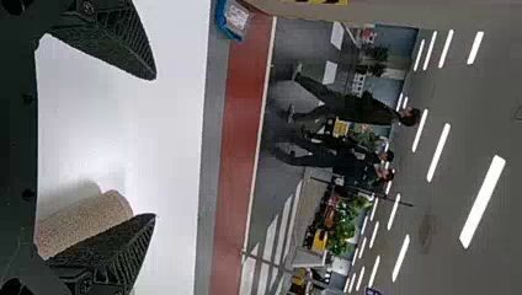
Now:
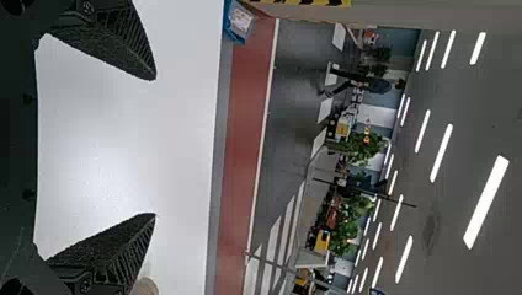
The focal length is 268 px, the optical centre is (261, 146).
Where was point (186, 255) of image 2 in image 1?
[173, 258]
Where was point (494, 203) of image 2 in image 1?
[490, 203]
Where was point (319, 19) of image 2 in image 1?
[317, 17]
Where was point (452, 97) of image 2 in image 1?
[449, 97]
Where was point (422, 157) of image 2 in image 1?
[420, 156]
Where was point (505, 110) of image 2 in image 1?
[502, 109]
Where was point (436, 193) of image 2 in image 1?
[433, 192]
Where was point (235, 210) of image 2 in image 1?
[232, 209]
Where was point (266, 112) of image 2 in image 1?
[263, 111]
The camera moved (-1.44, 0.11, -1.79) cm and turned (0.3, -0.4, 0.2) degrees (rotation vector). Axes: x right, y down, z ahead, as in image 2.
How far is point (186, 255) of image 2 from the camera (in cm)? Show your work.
Same point in image 1: (173, 258)
Lens distortion: small
Without the rotation = (173, 258) rotated by (-0.3, 0.4, -0.2) degrees = (175, 260)
Shift in x = 175 - 186 = -11 px
Pixels from centre = 175 - 261 = -86 px
Depth = (focal length * move right - pixels from centre * move ahead) / shift = (268 * (-1.44) - (-86) * (-1.79)) / (-11) = (-385.92 - 153.94) / (-11) = -539.86 / (-11) = 49.1 cm
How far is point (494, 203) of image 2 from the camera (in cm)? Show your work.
Same point in image 1: (490, 203)
Lens distortion: small
Without the rotation = (490, 203) rotated by (-0.3, 0.4, -0.2) degrees = (494, 204)
Shift in y = 204 - 203 = 1 px, too small to triangulate
Estimated depth ~ 317.1 cm
